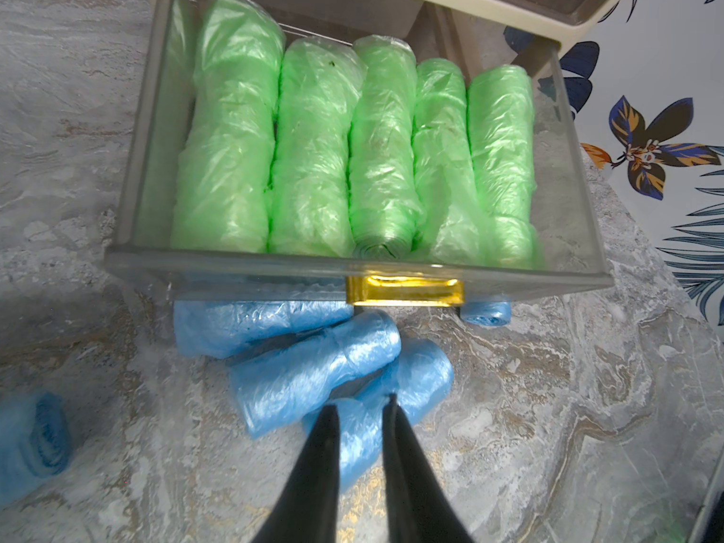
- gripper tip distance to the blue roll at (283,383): 93mm
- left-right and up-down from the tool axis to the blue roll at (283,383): 44mm left, then 54mm down
